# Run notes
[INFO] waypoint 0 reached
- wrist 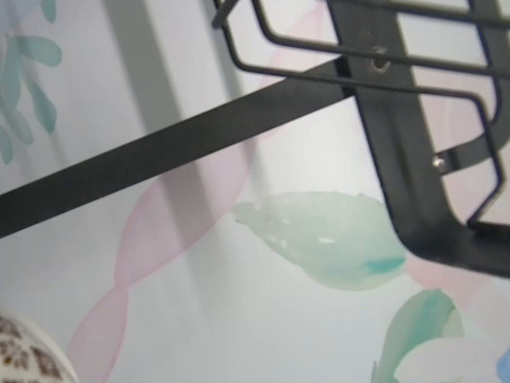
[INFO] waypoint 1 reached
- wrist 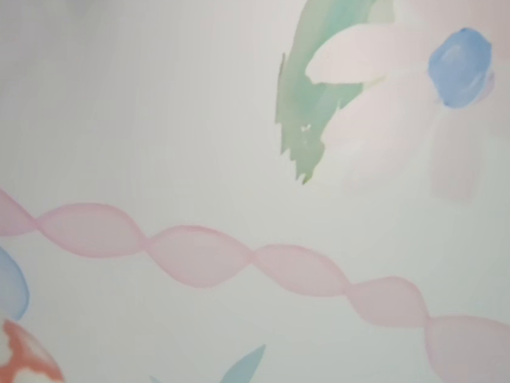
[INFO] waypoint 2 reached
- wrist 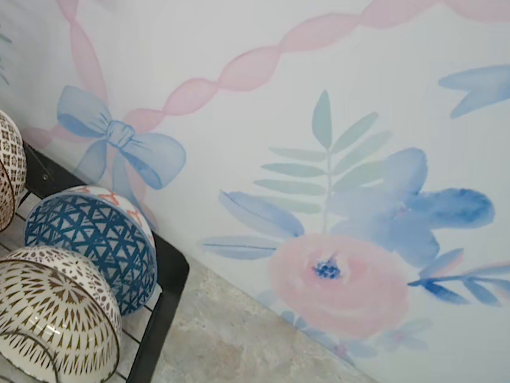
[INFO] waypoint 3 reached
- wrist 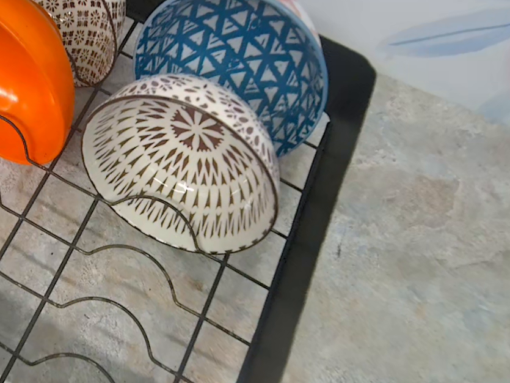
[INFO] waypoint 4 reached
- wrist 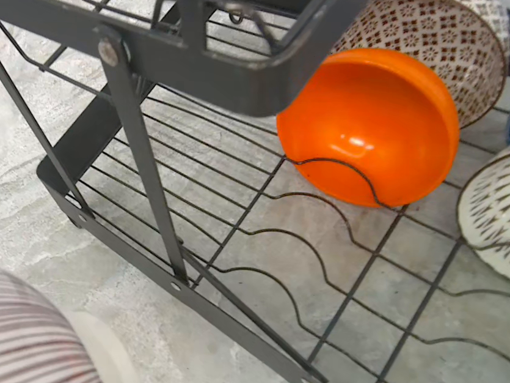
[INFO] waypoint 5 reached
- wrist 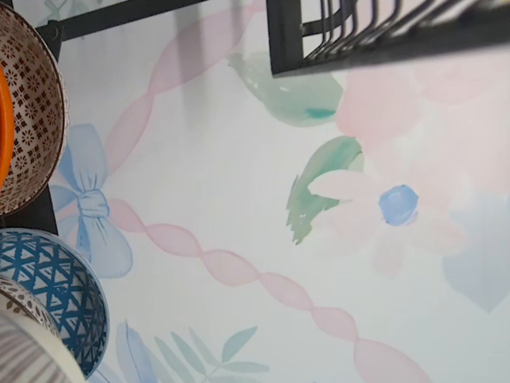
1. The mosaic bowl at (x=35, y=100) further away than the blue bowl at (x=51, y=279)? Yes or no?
no
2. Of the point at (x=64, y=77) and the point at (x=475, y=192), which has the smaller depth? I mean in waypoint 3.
The point at (x=64, y=77) is nearer the lens.
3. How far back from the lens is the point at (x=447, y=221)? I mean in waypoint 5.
39.1 cm or so.
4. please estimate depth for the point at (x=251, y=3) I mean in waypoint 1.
Looks like 19.7 cm.
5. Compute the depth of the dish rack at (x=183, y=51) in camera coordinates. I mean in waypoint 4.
The camera is 11.4 cm from the dish rack at (x=183, y=51).
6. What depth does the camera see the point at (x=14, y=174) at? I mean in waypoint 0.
It's 17.4 cm away.
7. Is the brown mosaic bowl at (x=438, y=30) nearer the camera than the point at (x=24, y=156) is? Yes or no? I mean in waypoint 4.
yes
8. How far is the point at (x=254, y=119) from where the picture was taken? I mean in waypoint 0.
Close to 21.7 cm.
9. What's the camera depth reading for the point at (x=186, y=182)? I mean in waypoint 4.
It's 38.5 cm away.
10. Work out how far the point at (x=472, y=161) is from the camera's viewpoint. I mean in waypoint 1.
24.3 cm, roughly.
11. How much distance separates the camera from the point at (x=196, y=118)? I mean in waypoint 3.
About 25.2 cm from the camera.
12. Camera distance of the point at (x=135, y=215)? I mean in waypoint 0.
I'd estimate 19.7 cm.
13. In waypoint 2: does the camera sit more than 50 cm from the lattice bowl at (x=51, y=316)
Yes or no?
no
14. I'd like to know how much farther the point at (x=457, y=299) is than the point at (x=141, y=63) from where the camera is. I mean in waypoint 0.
Around 5.9 cm, I think.
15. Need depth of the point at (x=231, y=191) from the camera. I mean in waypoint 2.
43.3 cm, roughly.
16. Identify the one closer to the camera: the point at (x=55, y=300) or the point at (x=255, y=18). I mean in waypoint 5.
The closer one is the point at (x=55, y=300).
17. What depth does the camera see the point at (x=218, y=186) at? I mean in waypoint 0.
It's 21.1 cm away.
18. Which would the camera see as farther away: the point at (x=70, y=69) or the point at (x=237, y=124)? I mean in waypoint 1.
The point at (x=237, y=124) is the more distant one.
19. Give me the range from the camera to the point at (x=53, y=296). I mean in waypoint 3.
Somewhere near 23.6 cm.
